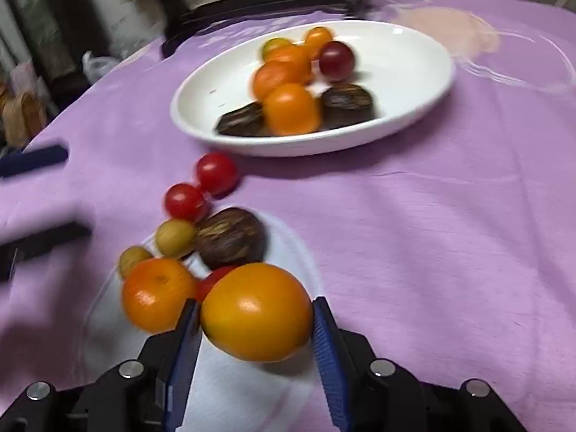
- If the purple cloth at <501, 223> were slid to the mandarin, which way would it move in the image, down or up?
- Down.
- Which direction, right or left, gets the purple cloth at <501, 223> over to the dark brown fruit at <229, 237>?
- Left.
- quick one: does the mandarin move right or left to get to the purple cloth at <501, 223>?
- Right.
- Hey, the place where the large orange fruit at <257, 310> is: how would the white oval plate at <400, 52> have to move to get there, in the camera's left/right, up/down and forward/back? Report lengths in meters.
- Left 0.142 m, down 0.198 m, back 0.169 m.
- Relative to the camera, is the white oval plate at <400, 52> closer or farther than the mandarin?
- Farther.
